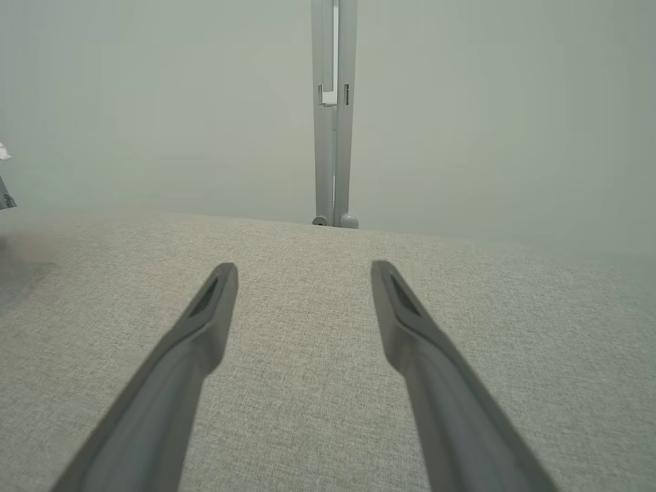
### Taking depth into account, what's the distance between point column 648, row 475 and point column 239, row 193?
(1) 680 mm (2) 476 mm
(1)

### If I'm looking through this camera, how far away is point column 590, row 75?
(1) 529 mm (2) 149 mm (3) 995 mm (4) 281 mm
(1)

### Assess if point column 65, row 311 is at a larger distance from the camera than point column 648, row 475.
(1) No (2) Yes
(2)

### Could you work out the distance between point column 65, row 311 and point column 609, row 363?
(1) 422 mm (2) 898 mm
(1)

### What distance separates point column 239, row 193 from the camera?
(1) 377 mm (2) 710 mm
(2)

### Which is more close to camera, point column 609, row 363 or point column 440, row 162?
(1) point column 609, row 363 (2) point column 440, row 162
(1)

### In the actual world, point column 529, row 102 is how far from point column 440, row 162?
(1) 27 mm (2) 87 mm (3) 157 mm (4) 49 mm
(3)

### What distance is point column 529, row 102 from the camera at?
(1) 559 mm (2) 182 mm (3) 264 mm (4) 384 mm
(1)

